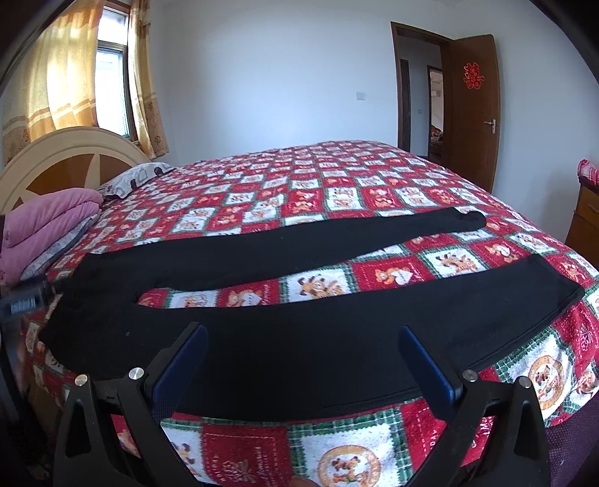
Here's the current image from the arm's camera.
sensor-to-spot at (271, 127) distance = 209 centimeters.
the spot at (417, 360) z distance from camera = 8 centimeters.
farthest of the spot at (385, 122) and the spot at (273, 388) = The spot at (385, 122).
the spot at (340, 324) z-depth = 22 centimeters.
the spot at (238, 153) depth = 220 centimeters.
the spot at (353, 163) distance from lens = 87 centimeters.
